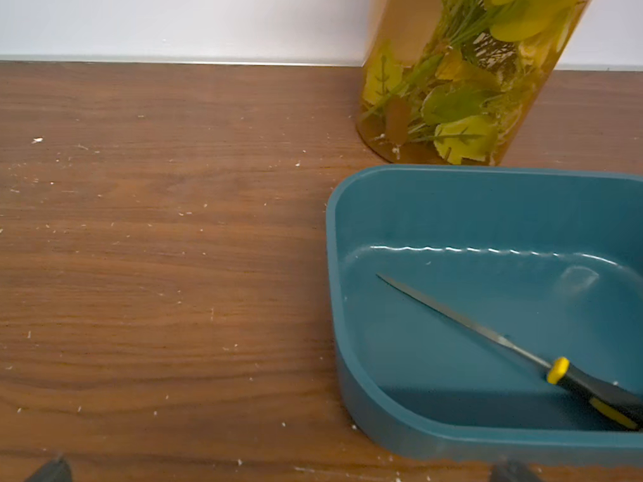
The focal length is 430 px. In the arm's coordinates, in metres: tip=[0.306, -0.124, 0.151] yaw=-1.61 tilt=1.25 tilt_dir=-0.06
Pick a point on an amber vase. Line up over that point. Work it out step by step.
Amber vase: pixel (474, 14)
Spot straight below the gripper: below the picture
Offset right in the picture ≈ 0.138 m
Offset up in the picture ≈ 0.275 m
Picture right, in the arm's axes = (cos(yaw), sin(yaw)) = (cos(-1.61), sin(-1.61)) = (-0.039, -0.999)
Picture up, in the arm's axes = (-sin(yaw), cos(yaw)) = (0.999, -0.039)
Move = offset right * picture right + offset up * picture up = 0.138 * (-0.039, -0.999) + 0.275 * (0.999, -0.039) = (0.269, -0.149) m
Target = tip + move = (0.306, -0.124) + (0.269, -0.149) = (0.575, -0.273) m
Length of the move = sqrt(0.269^2 + (-0.149)^2) = 0.308 m
Lined up to begin with (within 0.02 m)? 0.308 >= 0.02, so no
